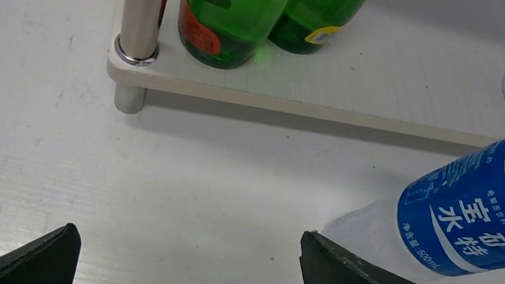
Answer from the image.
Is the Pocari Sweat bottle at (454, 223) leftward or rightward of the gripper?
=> right
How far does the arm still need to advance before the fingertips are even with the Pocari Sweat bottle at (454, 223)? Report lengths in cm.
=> 3.8 cm
